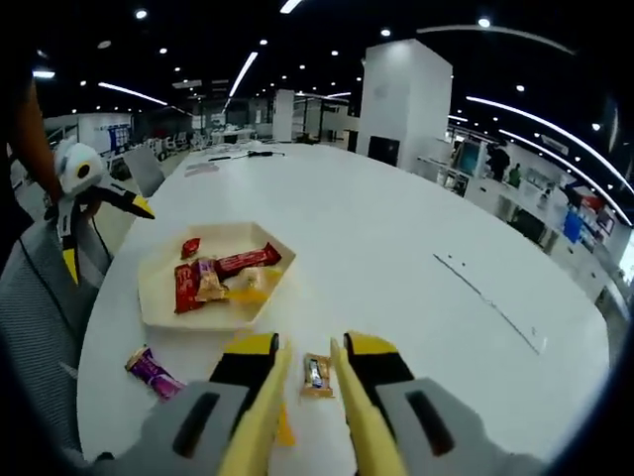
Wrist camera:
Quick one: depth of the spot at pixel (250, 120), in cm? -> 544.2 centimeters.
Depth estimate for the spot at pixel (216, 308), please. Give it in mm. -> It's 207 millimeters away.
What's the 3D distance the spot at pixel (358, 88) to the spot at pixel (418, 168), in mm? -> Close to 1894 millimeters.
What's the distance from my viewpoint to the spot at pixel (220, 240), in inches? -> The depth is 12.4 inches.
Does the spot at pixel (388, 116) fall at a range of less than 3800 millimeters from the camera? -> yes
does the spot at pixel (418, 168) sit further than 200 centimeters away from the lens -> yes
